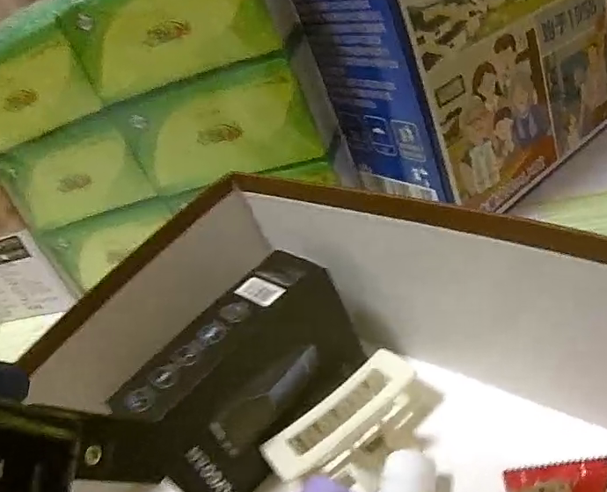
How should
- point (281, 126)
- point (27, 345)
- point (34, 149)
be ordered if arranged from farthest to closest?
1. point (27, 345)
2. point (34, 149)
3. point (281, 126)

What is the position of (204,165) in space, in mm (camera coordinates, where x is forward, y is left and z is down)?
(453, 69, -57)

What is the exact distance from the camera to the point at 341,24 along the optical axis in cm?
38.0

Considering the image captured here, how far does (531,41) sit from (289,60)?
163mm

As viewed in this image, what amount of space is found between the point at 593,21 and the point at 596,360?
1.024 feet

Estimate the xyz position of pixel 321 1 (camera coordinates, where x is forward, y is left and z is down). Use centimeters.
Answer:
(38.0, -0.6, -14.9)

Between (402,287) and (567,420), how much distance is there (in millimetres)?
105

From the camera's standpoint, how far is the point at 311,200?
0.333 meters

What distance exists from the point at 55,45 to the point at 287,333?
25.5cm

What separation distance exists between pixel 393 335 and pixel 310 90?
0.546ft

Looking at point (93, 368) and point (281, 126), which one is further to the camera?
point (281, 126)

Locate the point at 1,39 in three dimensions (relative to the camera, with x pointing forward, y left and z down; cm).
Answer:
(41.7, 21.5, -15.4)

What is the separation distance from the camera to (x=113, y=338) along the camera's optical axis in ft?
1.110

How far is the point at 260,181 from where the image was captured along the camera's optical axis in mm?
359

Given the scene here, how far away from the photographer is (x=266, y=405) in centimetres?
32.3

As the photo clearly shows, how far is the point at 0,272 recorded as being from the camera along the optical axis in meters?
0.561

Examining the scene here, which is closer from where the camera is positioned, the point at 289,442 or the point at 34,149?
the point at 289,442

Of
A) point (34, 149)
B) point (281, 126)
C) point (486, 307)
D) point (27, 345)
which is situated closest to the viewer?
point (486, 307)

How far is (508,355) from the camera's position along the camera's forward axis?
0.298 meters

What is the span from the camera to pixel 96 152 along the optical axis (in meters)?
0.463

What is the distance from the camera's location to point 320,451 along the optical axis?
0.995 ft

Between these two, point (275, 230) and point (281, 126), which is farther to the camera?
point (281, 126)

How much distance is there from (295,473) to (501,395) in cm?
11.3
